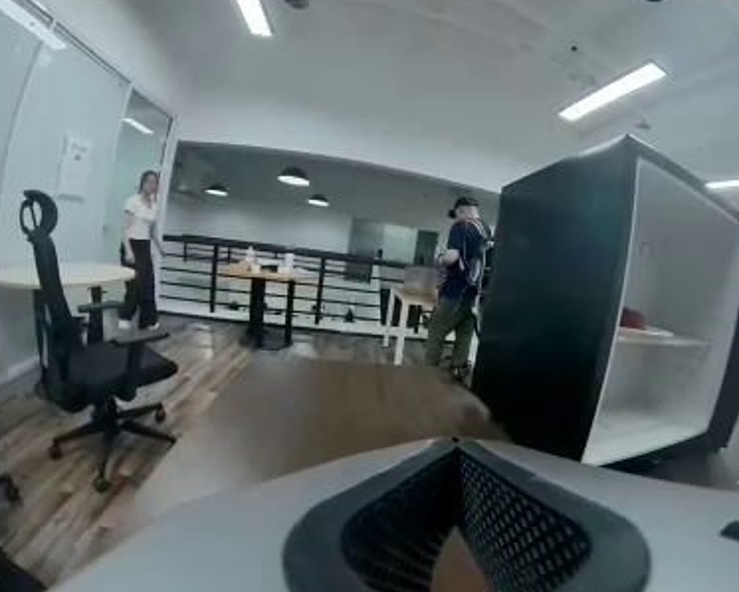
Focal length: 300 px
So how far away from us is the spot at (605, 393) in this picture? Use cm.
51.2cm
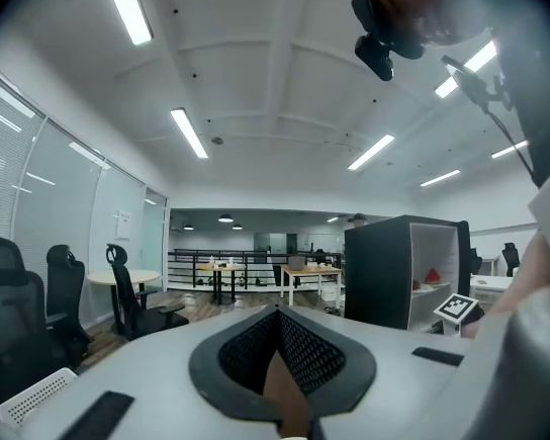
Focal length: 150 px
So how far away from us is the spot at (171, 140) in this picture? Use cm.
284.3cm
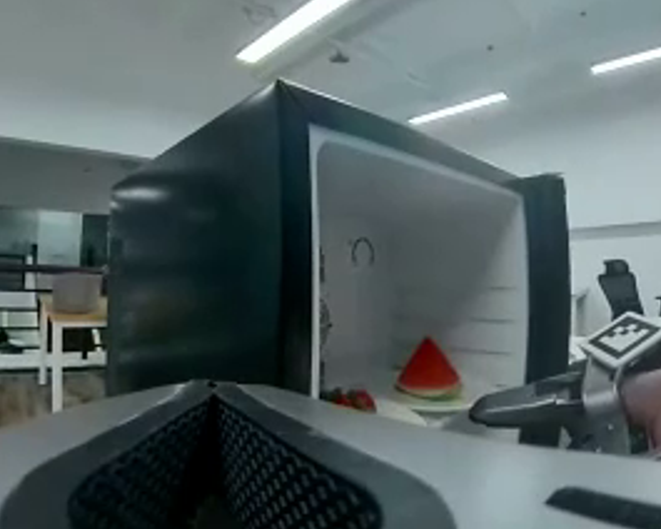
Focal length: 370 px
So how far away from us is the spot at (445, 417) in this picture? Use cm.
41.6cm
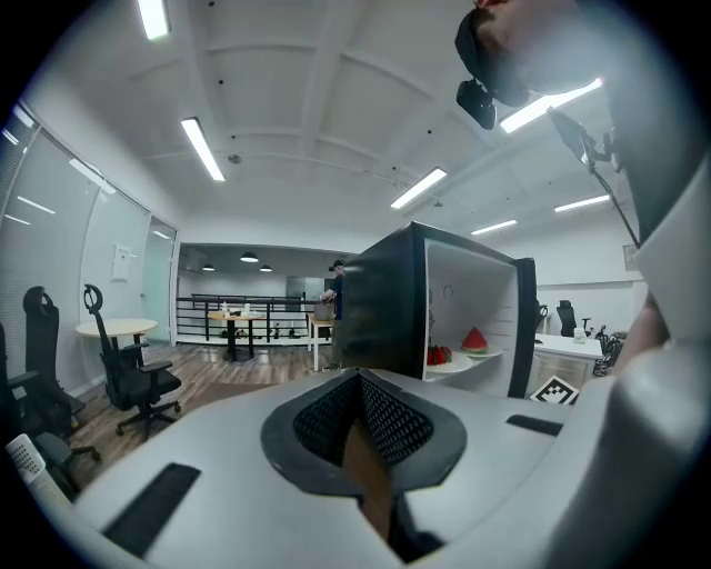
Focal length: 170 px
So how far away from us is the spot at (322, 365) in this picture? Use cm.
253.2cm
